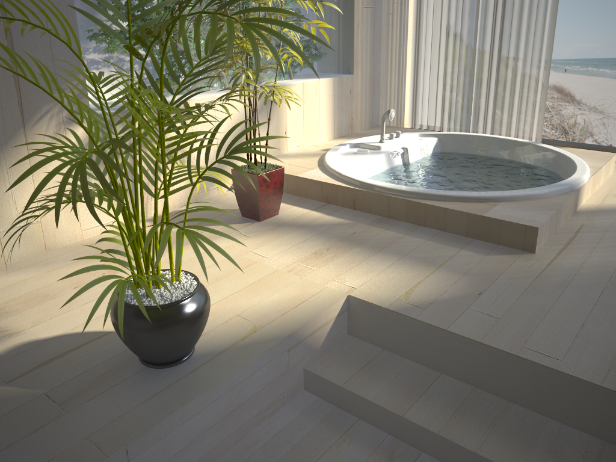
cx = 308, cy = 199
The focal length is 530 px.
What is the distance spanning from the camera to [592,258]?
2.31 metres

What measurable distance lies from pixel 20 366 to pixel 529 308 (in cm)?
172

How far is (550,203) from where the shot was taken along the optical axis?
2.62 meters

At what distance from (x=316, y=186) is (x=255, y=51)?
1.99 metres

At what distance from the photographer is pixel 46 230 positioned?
8.15ft

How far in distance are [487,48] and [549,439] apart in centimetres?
345

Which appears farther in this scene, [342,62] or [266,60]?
[342,62]

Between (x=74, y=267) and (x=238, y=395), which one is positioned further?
(x=74, y=267)

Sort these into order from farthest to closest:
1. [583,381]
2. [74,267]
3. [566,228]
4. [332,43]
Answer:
[332,43], [566,228], [74,267], [583,381]

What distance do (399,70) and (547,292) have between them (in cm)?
304

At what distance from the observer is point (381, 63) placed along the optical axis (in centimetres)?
444

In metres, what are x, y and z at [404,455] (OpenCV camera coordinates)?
(0.29, 0.78, 1.63)

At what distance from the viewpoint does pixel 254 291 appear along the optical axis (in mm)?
2081

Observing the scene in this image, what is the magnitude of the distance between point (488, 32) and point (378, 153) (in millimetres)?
1544

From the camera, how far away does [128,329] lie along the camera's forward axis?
1.52m

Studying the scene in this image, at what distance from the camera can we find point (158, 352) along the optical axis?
156cm

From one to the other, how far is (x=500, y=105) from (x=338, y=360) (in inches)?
124

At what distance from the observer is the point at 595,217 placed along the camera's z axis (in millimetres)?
2769

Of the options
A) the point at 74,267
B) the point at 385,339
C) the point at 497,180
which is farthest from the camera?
the point at 497,180

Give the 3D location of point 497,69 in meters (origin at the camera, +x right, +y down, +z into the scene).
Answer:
(1.52, -1.04, 4.28)

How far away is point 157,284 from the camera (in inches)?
64.4

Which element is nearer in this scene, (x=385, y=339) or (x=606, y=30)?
(x=385, y=339)

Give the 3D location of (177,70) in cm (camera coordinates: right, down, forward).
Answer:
(-72, -71, 294)
